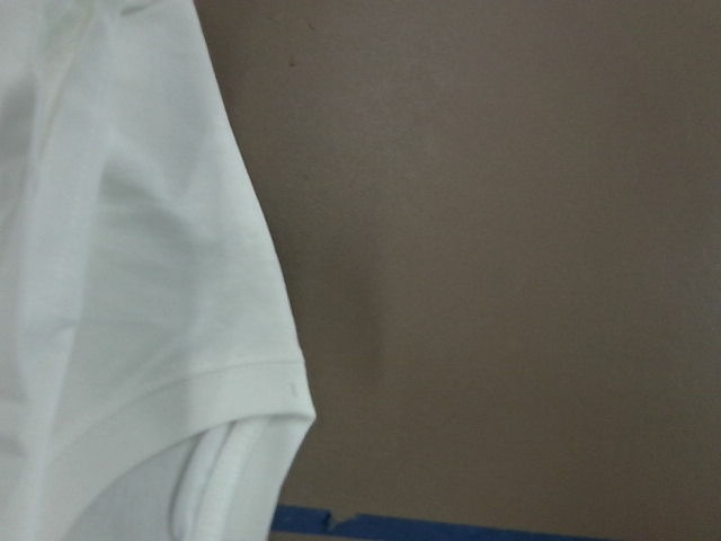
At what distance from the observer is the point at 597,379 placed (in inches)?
10.53

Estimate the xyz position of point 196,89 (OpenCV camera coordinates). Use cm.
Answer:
(-6.8, -7.3, 21.3)

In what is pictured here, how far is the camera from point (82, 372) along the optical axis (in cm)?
18.4

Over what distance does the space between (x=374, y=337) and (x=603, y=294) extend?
0.132 m

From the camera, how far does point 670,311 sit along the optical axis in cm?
29.1

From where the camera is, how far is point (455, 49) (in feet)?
0.862

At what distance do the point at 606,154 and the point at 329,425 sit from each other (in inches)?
8.28

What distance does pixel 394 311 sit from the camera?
23.4cm

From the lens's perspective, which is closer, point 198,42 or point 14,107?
point 14,107

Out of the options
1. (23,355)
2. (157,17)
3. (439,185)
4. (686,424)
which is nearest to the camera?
(23,355)

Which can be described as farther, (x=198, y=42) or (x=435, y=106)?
(x=435, y=106)

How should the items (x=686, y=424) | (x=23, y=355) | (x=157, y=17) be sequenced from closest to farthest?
(x=23, y=355), (x=157, y=17), (x=686, y=424)

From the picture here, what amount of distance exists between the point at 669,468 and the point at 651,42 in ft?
0.808

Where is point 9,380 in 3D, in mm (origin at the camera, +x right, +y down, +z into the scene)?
(-119, 38, 175)

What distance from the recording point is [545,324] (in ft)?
0.856

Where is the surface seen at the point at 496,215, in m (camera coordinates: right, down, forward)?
(0.067, -0.026, 0.259)

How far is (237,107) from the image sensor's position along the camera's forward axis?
8.68 inches

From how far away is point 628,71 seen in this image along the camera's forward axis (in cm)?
30.4

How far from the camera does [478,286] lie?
0.250m

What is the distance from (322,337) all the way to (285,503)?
67 mm

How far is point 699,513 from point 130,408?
292mm

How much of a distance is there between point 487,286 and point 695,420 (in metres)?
0.149

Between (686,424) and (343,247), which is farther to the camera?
(686,424)
